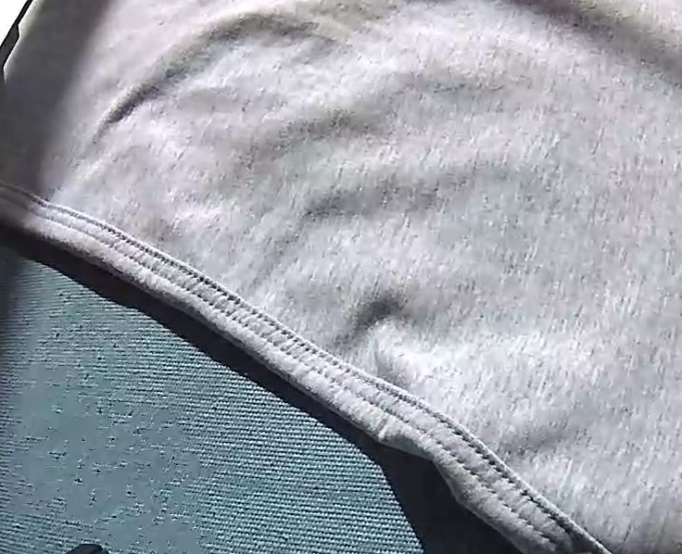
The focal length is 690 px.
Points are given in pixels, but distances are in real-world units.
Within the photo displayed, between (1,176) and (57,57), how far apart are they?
0.237 feet

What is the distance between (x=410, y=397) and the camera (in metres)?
0.18

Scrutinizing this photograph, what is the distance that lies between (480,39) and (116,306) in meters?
0.16

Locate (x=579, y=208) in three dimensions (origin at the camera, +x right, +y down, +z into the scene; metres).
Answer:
(0.070, -0.022, 0.197)

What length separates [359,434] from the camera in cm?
18.4

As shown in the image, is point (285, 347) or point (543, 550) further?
point (285, 347)

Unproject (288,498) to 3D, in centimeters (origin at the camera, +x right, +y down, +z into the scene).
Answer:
(-1.4, 6.0, 18.1)

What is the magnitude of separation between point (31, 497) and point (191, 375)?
6.9 centimetres

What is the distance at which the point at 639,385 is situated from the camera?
0.547ft

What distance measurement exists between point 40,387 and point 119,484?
0.05 meters

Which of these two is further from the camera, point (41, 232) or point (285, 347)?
point (41, 232)

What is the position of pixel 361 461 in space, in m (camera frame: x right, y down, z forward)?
(0.006, 0.049, 0.180)

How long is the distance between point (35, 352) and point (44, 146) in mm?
102

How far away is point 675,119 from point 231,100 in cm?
15.9

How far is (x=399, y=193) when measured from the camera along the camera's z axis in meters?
0.22

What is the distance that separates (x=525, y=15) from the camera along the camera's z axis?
24.1 centimetres

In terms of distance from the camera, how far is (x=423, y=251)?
0.20m

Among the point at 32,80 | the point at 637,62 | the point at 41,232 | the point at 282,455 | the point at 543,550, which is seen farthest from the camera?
the point at 32,80

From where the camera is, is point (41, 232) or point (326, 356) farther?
point (41, 232)

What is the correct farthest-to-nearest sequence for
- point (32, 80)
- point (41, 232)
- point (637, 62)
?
point (32, 80)
point (41, 232)
point (637, 62)

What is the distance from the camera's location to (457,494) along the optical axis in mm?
166

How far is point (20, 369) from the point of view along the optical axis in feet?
0.75

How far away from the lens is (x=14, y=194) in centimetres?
27.4
